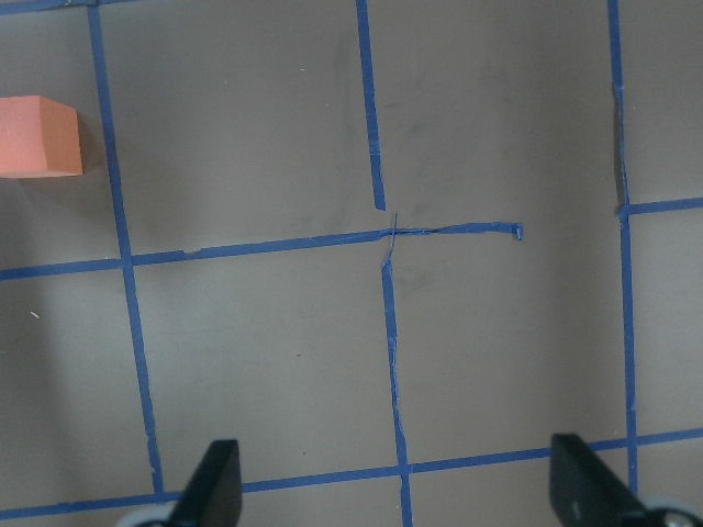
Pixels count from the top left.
Operator: What lateral correction lines the TCP up with the orange block at (40, 147) in centimeters?
Robot: left 26.8 cm
Operator: how far forward must the claw go to be level with the orange block at (40, 147)
(Unit: centimeters)
Robot: 26.2 cm
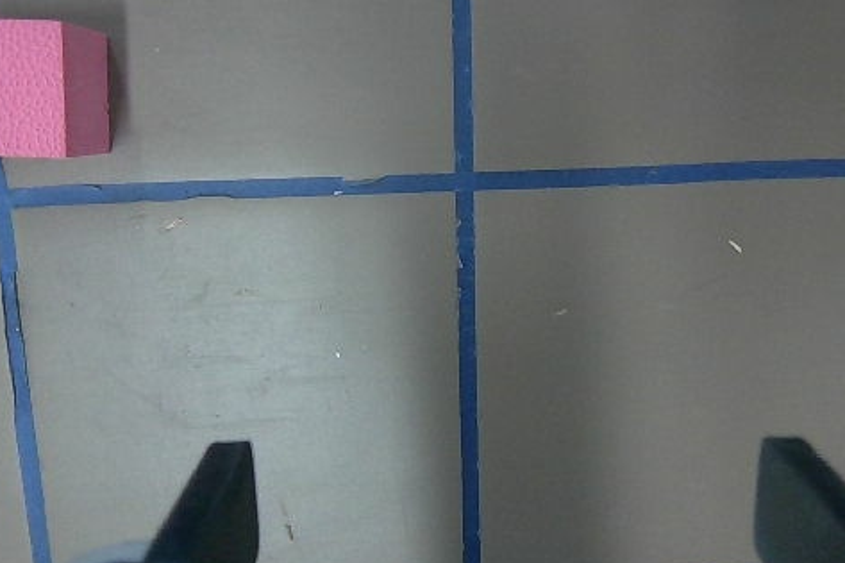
Operator: What lateral correction lines the TCP up with the red-pink block at (11, 86) in centimeters?
Robot: left 20.5 cm
Operator: how far forward must the claw go to be level with the red-pink block at (11, 86)
(Unit: centimeters)
Robot: 21.7 cm
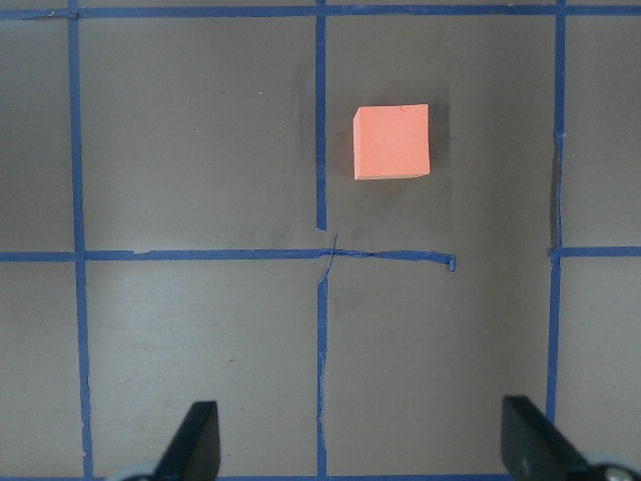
Operator: What lateral correction lines the TCP up with the orange block at (391, 134) in centimeters?
Robot: right 4.5 cm
Operator: how far forward must the claw go to be level with the orange block at (391, 134)
(Unit: centimeters)
Robot: 26.0 cm
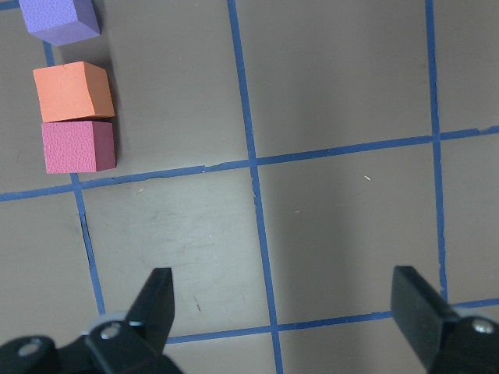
Operator: What lateral correction lines the TCP up with the purple block at (61, 22) in centimeters?
Robot: left 23.3 cm
Operator: how far forward must the claw go to be level with the orange block at (73, 89)
(Unit: centimeters)
Robot: 27.5 cm
